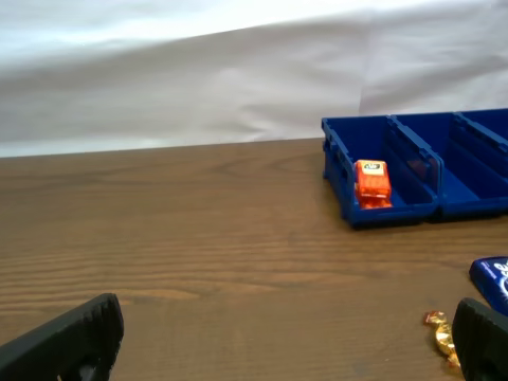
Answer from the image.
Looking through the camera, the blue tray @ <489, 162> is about 0.428 meters away.
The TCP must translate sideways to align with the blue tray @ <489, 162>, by 0.240 meters to the right.
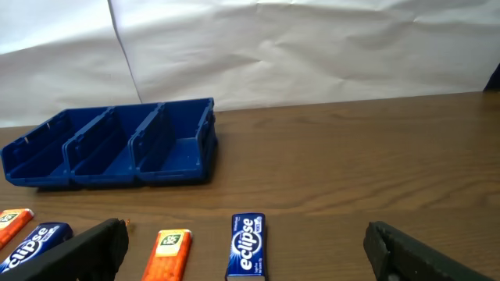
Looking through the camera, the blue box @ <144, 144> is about 0.396 meters away.
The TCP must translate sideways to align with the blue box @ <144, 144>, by 0.166 meters to the left.
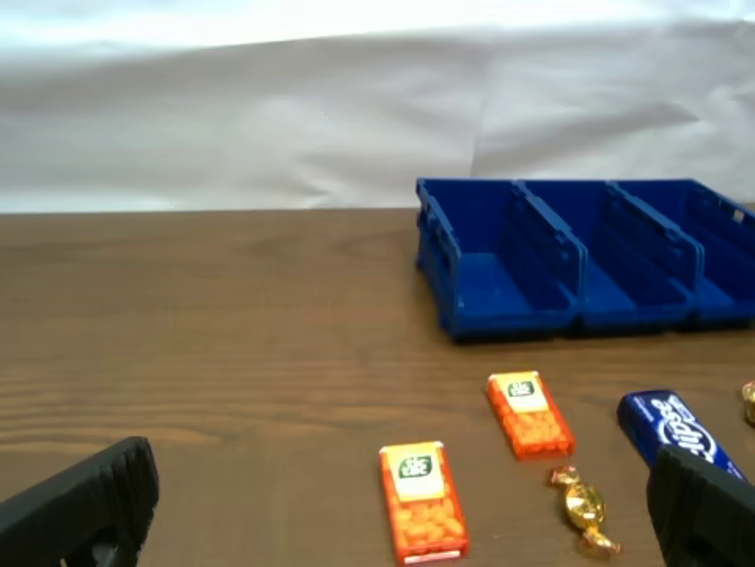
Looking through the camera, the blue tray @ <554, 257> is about 0.414 meters away.
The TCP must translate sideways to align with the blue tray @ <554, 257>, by 0.112 meters to the right.
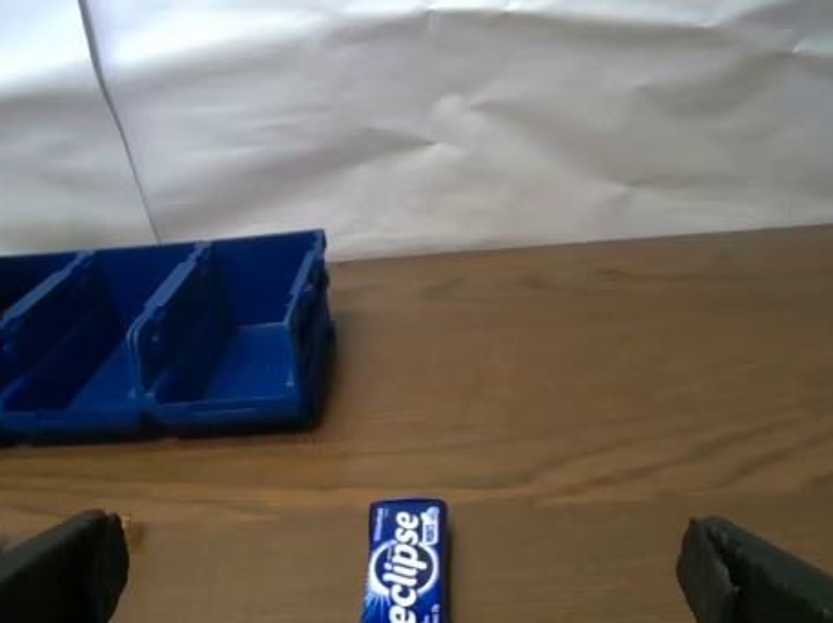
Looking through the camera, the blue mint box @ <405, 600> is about 0.253 meters away.
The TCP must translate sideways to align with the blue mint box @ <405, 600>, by 0.003 meters to the left.
